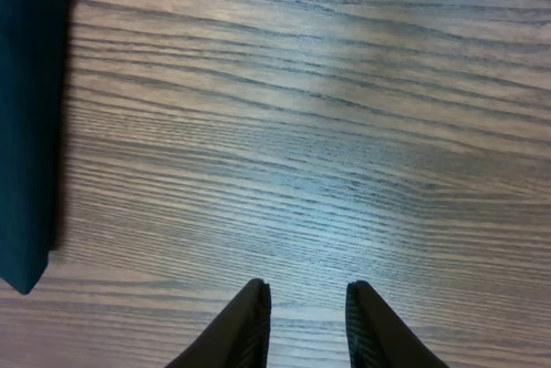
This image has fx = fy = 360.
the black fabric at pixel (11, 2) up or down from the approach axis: up
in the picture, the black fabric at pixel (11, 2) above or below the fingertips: above
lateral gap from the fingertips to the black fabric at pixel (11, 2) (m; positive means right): -0.125
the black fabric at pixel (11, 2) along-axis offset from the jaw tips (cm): 9.3
